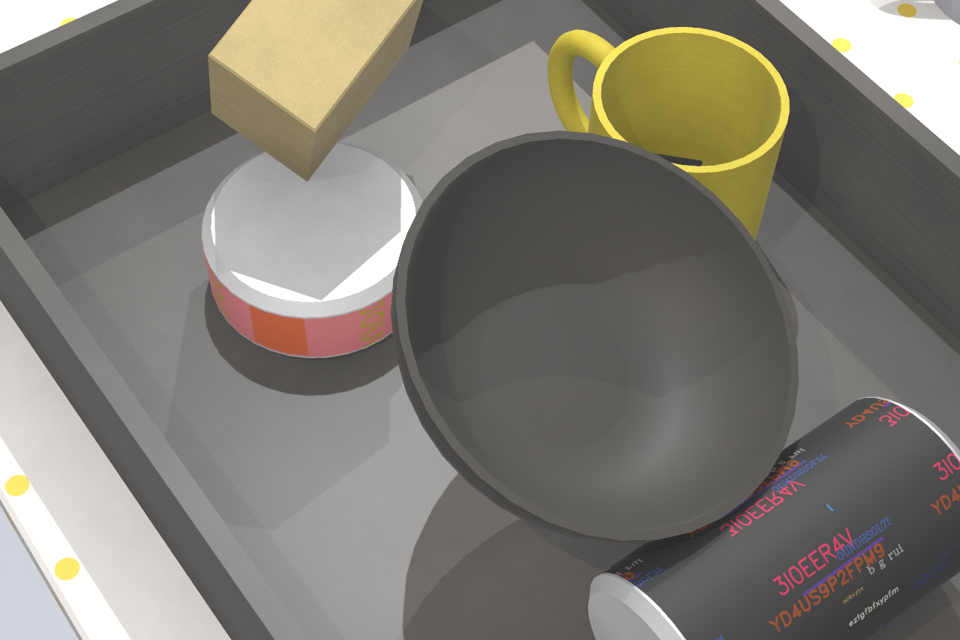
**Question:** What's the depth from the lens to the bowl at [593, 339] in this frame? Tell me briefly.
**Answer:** 0.549 m.

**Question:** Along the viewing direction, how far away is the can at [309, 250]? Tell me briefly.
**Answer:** Roughly 0.588 m from the viewpoint.

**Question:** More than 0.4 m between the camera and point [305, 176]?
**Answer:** Yes

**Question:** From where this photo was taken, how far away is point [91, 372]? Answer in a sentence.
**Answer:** Its depth is about 0.512 m.

